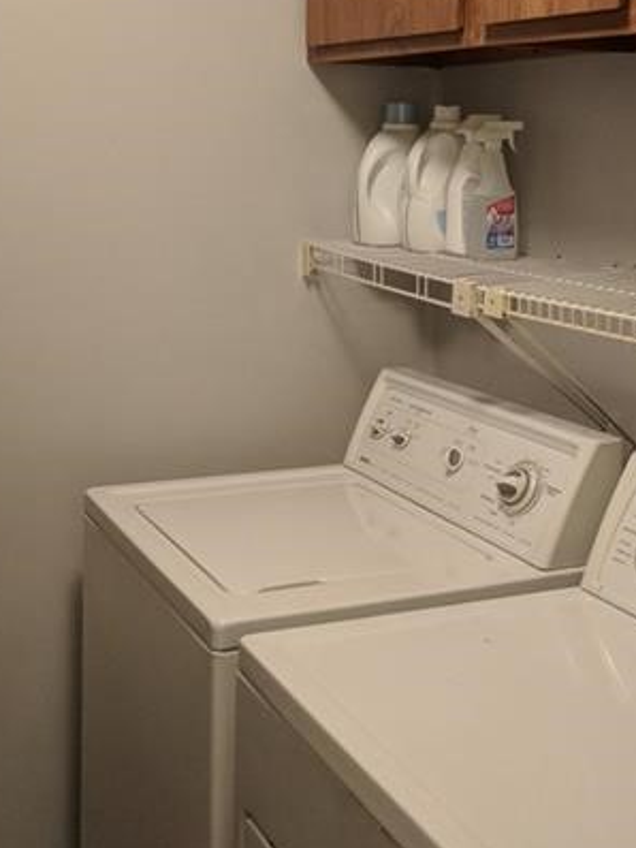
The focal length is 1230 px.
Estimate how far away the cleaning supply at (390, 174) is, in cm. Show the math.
Endpoints: (394, 102), (374, 246)
True span ≈ 28.4 cm
Apparent span = √((394 - 374)² + (246 - 102)²) = 145 px
Distance from the camera = focal length · true span / apparent span = 1230 · 28.4 / 145 = 240.9 cm
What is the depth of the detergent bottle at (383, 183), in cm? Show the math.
Endpoints: (394, 102), (374, 246)
True span ≈ 28.4 cm
Apparent span = √((394 - 374)² + (246 - 102)²) = 145 px
Distance from the camera = focal length · true span / apparent span = 1230 · 28.4 / 145 = 240.9 cm
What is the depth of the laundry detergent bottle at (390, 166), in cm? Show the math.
Endpoints: (395, 102), (375, 246)
True span ≈ 28.6 cm
Apparent span = √((395 - 375)² + (246 - 102)²) = 145 px
Distance from the camera = focal length · true span / apparent span = 1230 · 28.6 / 145 = 242.6 cm
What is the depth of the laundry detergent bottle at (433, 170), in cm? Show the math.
Endpoints: (442, 105), (420, 251)
True span ≈ 28.0 cm
Apparent span = √((442 - 420)² + (251 - 105)²) = 148 px
Distance from the camera = focal length · true span / apparent span = 1230 · 28.0 / 148 = 232.7 cm
